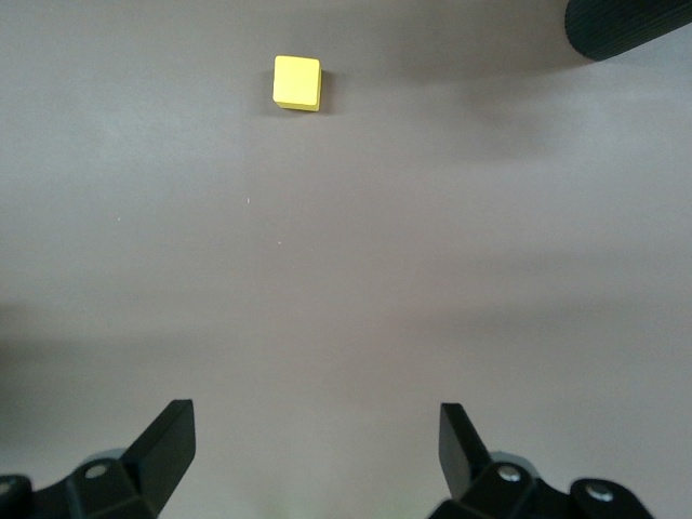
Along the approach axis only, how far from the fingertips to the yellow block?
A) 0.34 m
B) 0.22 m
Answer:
A)
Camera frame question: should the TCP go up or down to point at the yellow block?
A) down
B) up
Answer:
B)
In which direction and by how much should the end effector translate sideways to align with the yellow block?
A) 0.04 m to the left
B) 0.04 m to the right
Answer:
A)
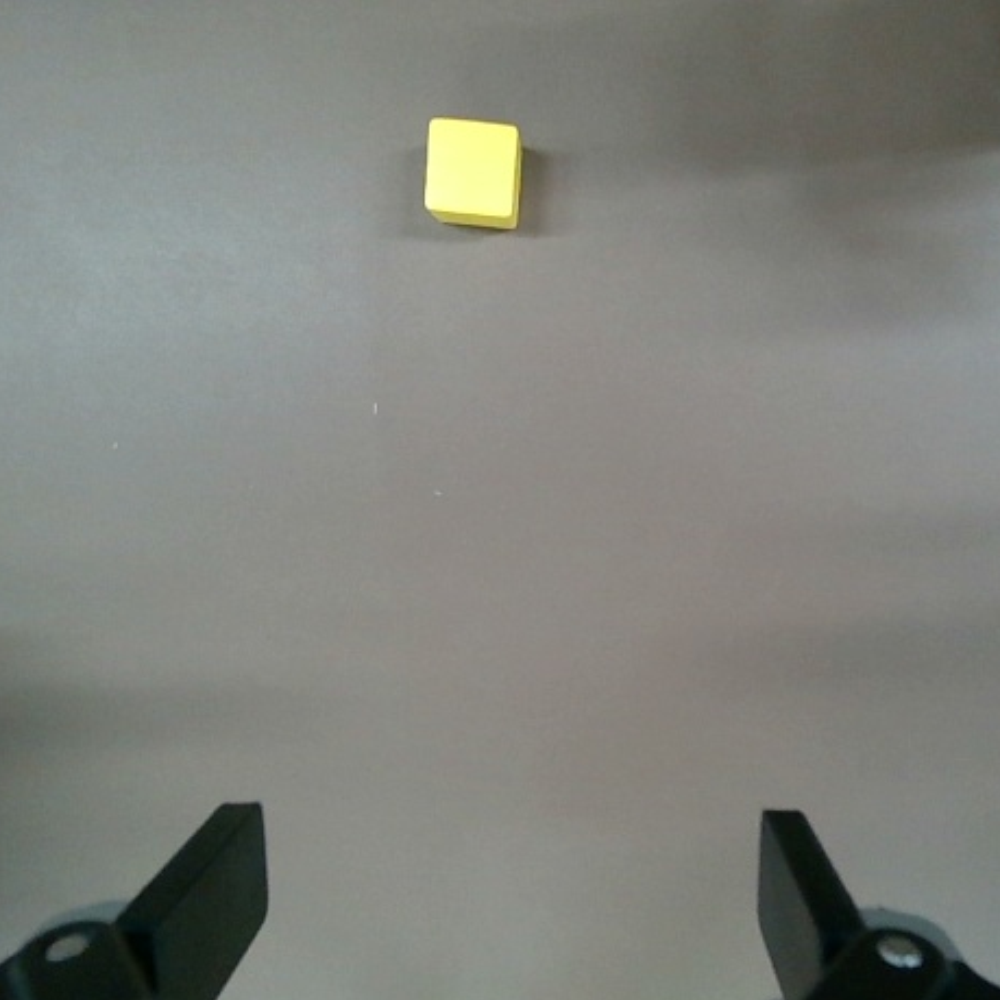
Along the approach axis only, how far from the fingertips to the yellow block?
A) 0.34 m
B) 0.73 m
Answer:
A)
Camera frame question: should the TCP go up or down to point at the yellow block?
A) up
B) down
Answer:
A)
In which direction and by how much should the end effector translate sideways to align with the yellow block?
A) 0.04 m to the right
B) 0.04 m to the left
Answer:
B)
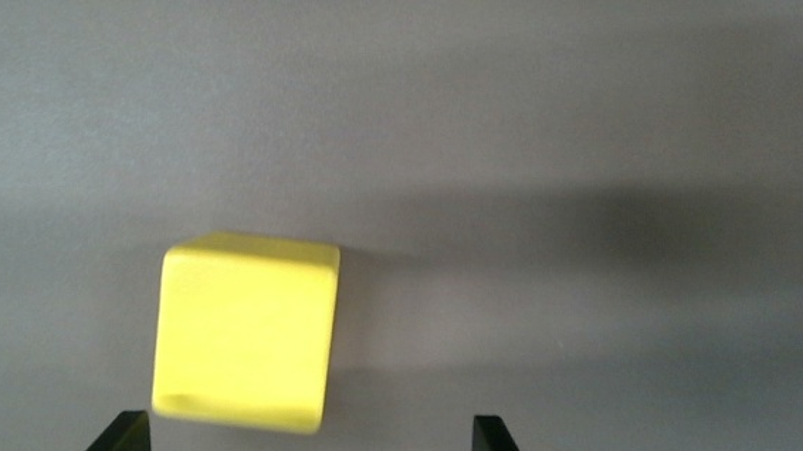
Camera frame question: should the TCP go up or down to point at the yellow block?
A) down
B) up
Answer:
B)
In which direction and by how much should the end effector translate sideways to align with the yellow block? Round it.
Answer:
0.02 m to the left
